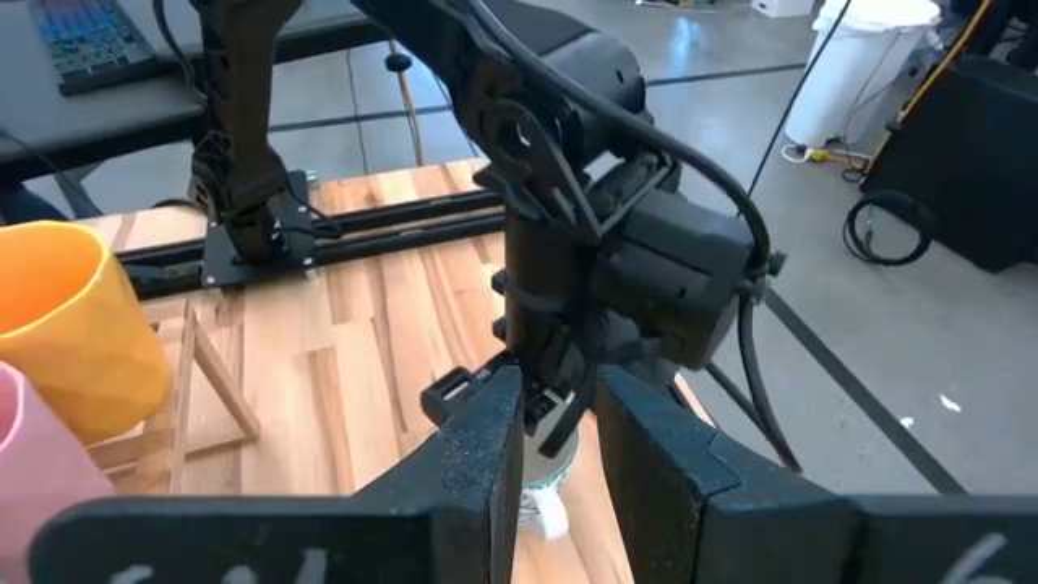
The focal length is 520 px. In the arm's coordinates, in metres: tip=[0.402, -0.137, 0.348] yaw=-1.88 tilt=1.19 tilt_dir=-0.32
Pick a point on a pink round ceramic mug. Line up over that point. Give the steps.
Pink round ceramic mug: pixel (52, 477)
Going straight down, the gripper lands: below the image
Gap right in the image ≈ -0.193 m
Gap up in the image ≈ 0.036 m
Image right, in the arm's axes = (cos(yaw), sin(yaw)) = (cos(-1.88), sin(-1.88)) = (-0.304, -0.953)
Image up, in the arm's axes = (-sin(yaw), cos(yaw)) = (0.953, -0.304)
Move = gap right × image right + gap up × image up = -0.193 × (-0.304, -0.953) + 0.036 × (0.953, -0.304) = (0.093, 0.173) m
Goal = tip + move = (0.402, -0.137) + (0.093, 0.173) = (0.495, 0.036) m
Length of the move = √(0.093² + 0.173²) = 0.196 m
Already lined up (within 0.02 m)? 0.196 ≥ 0.02, so no
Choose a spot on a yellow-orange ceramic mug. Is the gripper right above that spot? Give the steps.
Yellow-orange ceramic mug: pixel (81, 346)
Going straight down, the gripper lands: below the image
Gap right in the image ≈ -0.216 m
Gap up in the image ≈ 0.098 m
Image right, in the arm's axes = (cos(yaw), sin(yaw)) = (cos(-1.88), sin(-1.88)) = (-0.304, -0.953)
Image up, in the arm's axes = (-sin(yaw), cos(yaw)) = (0.953, -0.304)
Move = gap right × image right + gap up × image up = -0.216 × (-0.304, -0.953) + 0.098 × (0.953, -0.304) = (0.159, 0.176) m
Goal = tip + move = (0.402, -0.137) + (0.159, 0.176) = (0.561, 0.039) m
Length of the move = √(0.159² + 0.176²) = 0.237 m
Lined up (within 0.02 m)? 0.237 ≥ 0.02, so no
